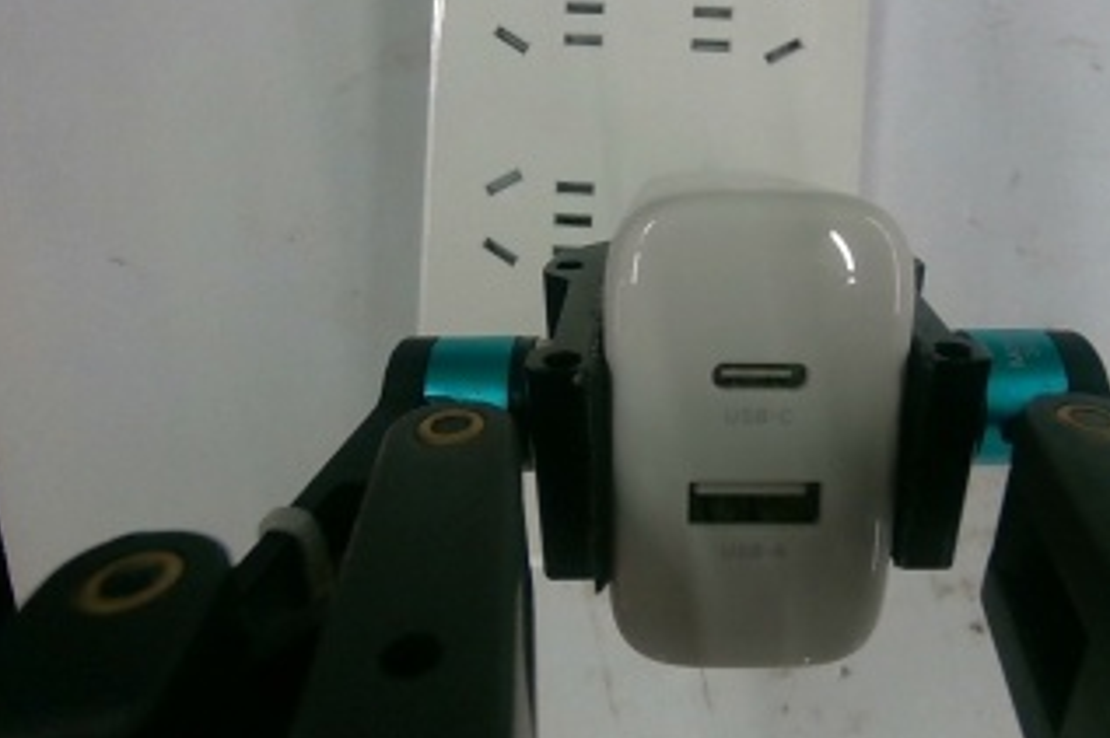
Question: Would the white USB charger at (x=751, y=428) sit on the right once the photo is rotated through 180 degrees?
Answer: no

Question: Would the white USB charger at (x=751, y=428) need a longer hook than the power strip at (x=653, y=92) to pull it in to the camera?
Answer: no

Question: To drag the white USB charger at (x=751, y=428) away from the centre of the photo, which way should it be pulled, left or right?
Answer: right

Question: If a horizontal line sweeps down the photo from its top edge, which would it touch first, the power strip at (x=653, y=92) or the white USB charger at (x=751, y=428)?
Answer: the power strip

